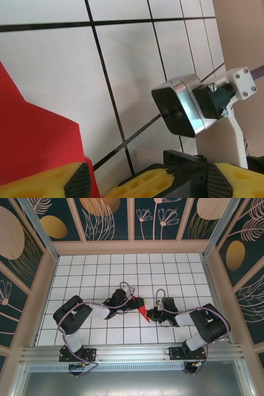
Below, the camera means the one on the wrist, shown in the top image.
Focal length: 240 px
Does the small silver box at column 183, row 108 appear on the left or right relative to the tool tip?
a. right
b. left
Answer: a. right
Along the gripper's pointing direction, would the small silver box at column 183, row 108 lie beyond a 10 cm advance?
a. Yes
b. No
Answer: b. No
